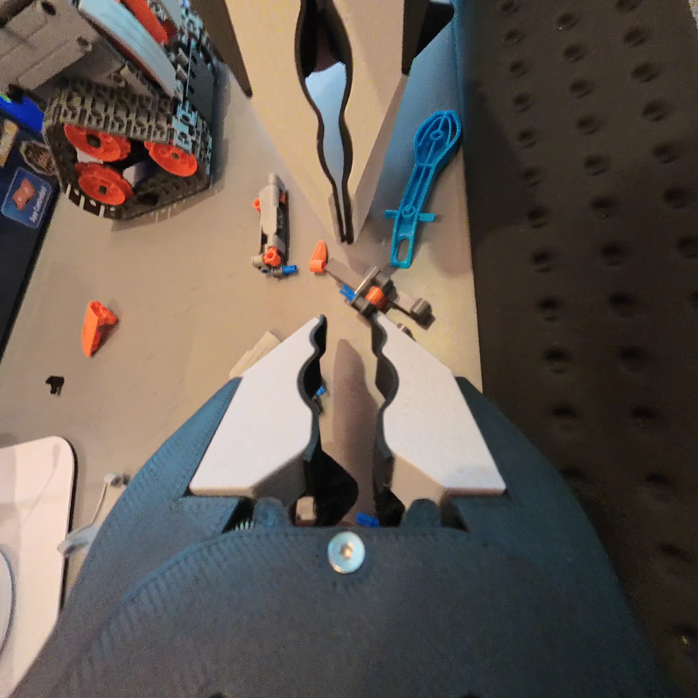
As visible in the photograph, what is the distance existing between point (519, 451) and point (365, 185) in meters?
0.117

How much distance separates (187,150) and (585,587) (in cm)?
28.4

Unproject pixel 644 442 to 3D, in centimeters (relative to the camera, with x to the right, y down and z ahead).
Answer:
(10.3, 3.2, 10.2)

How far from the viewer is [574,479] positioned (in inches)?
4.18

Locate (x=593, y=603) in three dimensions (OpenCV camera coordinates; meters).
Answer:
(0.039, 0.041, 0.047)

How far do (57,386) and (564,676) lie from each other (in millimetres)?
339

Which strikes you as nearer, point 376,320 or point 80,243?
point 376,320

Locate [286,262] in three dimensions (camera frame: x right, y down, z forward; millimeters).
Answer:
(-42, -58, 198)

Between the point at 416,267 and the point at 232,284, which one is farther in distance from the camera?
the point at 232,284

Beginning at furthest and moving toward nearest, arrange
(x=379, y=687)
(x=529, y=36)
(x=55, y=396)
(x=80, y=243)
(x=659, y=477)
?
1. (x=80, y=243)
2. (x=55, y=396)
3. (x=529, y=36)
4. (x=659, y=477)
5. (x=379, y=687)

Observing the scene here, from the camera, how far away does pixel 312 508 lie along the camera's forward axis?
14.9 cm

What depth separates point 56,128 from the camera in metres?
0.197

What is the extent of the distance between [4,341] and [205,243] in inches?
9.58

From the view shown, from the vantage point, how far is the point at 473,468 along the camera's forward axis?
0.219 feet

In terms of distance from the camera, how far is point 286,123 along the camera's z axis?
0.114m

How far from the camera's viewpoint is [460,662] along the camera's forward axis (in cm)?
3.8

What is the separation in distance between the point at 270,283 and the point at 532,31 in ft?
0.642

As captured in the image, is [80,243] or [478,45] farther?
[80,243]

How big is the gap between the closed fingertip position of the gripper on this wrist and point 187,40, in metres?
0.270

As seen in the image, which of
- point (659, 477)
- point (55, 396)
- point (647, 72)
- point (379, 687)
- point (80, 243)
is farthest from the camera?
point (80, 243)

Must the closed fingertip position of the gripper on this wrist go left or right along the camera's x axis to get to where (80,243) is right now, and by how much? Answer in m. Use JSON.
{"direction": "left", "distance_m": 0.262}

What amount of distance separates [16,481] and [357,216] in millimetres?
327

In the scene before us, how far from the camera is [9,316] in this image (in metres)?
0.288

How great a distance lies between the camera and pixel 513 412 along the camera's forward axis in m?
0.120

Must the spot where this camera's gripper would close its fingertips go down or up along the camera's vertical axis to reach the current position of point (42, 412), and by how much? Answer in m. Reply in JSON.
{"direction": "down", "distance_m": 0.069}

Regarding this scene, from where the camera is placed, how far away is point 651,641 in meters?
0.091

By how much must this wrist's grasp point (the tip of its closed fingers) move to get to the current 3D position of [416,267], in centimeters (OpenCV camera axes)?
(3.8, -3.1, 1.5)
